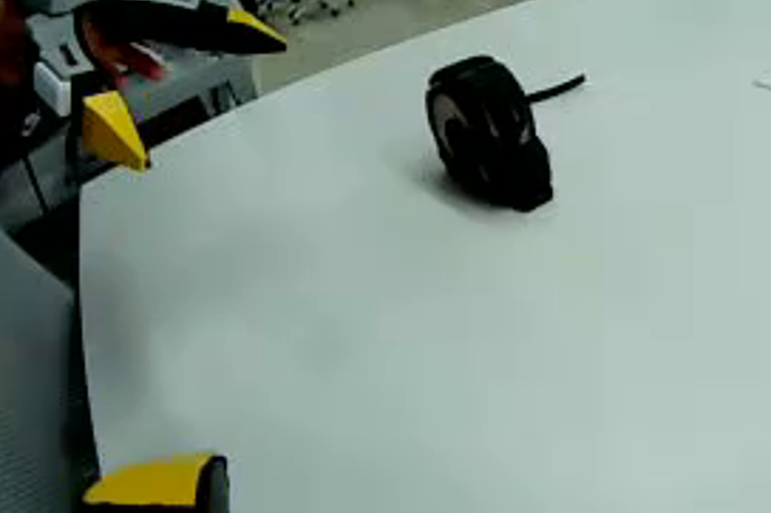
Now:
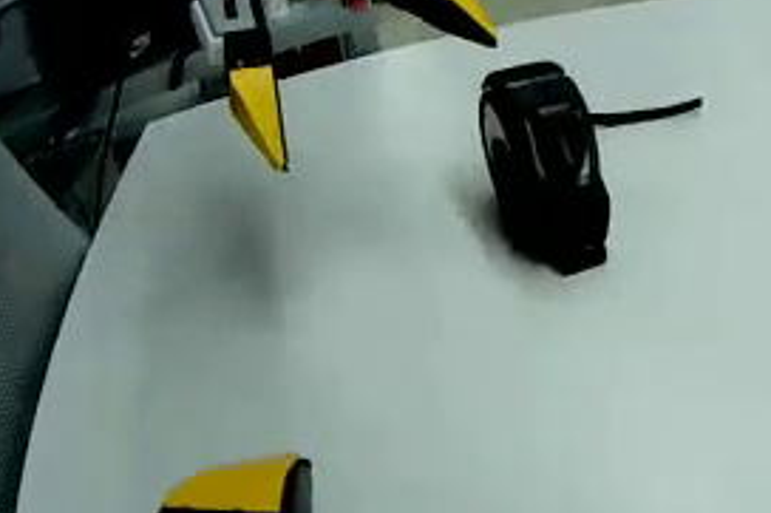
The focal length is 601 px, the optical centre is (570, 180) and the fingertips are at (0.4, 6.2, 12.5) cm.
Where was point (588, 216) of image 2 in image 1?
[532, 166]
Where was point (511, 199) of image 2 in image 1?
[467, 166]
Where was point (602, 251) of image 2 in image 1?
[550, 189]
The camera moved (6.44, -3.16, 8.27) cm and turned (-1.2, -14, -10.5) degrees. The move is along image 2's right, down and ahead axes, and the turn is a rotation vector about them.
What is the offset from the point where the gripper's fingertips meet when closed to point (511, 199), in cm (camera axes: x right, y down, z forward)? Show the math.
Same point in image 1: (467, 166)
Lens distortion: small
Without the rotation = (467, 166) rotated by (1.2, 14, 10.5) degrees = (619, 149)
Disparity in x = 619 - 511 = 108 px
Pixels from centre = 619 - 570 = 49 px
Depth = (focal length * move right - pixels from centre * move ahead) / disparity = (601 * 6.44 - 49 * 8.27) / 108 = (3870.44 - 405.23) / 108 = 3465.21 / 108 = 32.1 cm
Right of the camera = (x - centre x) * depth / focal length = (511 - 570) * 32.1 / 601 = -3.2 cm
Down from the camera = (y - centre y) * depth / focal length = (199 - 180) * 32.1 / 601 = 1.0 cm
Offset = (right, down, depth) - fingertips = (-3.2, 1.0, 32.1) - (0.4, 6.2, 12.5) = (-3.6, -5.2, 19.6) cm
Between the fingers? no
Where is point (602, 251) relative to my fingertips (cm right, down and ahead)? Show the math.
Same point in image 1: (550, 189)
Lens distortion: small
Without the rotation = (550, 189) rotated by (1.2, 14, 10.5) degrees = (698, 186)
Disparity in x = 698 - 602 = 96 px
Pixels from centre = 698 - 570 = 128 px
Depth = (focal length * move right - pixels from centre * move ahead) / disparity = (601 * 6.44 - 128 * 8.27) / 96 = (3870.44 - 1058.56) / 96 = 2811.88 / 96 = 29.3 cm
Right of the camera = (x - centre x) * depth / focal length = (602 - 570) * 29.3 / 601 = 1.6 cm
Down from the camera = (y - centre y) * depth / focal length = (251 - 180) * 29.3 / 601 = 3.5 cm
Offset = (right, down, depth) - fingertips = (1.6, 3.5, 29.3) - (0.4, 6.2, 12.5) = (1.2, -2.7, 16.8) cm
Between the fingers? no
